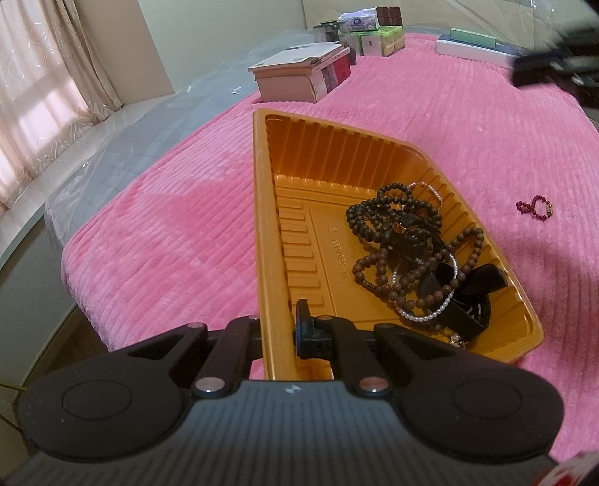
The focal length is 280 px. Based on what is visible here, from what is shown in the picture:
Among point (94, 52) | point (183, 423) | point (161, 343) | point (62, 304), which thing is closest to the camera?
point (183, 423)

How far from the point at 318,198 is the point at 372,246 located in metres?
0.075

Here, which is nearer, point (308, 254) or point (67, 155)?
point (308, 254)

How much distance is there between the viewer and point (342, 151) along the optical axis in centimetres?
29.0

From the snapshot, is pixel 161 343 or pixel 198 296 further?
pixel 198 296

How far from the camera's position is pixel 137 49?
963mm

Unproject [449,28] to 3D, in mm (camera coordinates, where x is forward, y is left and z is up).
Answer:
(1135, -947, 1276)

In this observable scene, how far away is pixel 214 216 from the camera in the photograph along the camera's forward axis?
368 millimetres

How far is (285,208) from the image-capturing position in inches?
10.11

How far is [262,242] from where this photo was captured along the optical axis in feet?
0.467

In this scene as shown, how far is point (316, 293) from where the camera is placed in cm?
19.9

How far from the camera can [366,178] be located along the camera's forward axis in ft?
1.020

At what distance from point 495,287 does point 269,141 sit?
0.795 feet

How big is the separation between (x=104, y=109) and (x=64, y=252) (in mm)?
1457

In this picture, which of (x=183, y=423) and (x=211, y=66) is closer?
(x=183, y=423)

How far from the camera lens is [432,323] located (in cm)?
19.1

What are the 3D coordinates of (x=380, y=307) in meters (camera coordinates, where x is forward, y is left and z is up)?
(0.208, -0.069, -0.055)

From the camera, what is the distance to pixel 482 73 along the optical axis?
0.585 meters

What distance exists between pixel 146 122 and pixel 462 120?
37.94 inches

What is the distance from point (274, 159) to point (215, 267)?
13.6 cm

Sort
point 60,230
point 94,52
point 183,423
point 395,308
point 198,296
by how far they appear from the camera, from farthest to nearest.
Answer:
point 94,52
point 60,230
point 198,296
point 395,308
point 183,423

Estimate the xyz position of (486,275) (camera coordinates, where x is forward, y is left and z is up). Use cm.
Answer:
(17.0, -14.3, -2.8)

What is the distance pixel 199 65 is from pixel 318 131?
120.7 centimetres
